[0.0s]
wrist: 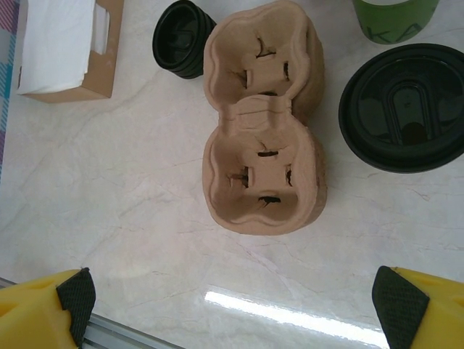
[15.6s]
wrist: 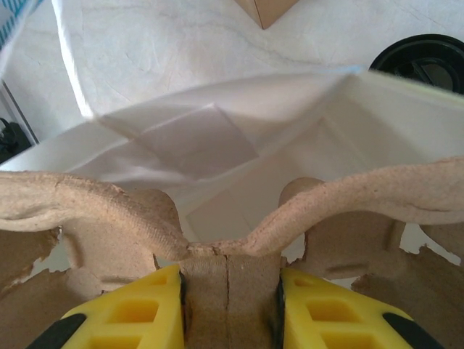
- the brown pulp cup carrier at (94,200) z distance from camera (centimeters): 7.1
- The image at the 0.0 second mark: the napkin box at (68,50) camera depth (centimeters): 48.1
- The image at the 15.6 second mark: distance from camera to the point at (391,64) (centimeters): 28.0
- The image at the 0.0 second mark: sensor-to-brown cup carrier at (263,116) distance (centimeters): 25.1
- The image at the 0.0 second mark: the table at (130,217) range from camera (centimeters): 46.1
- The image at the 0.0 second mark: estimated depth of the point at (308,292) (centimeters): 32.0
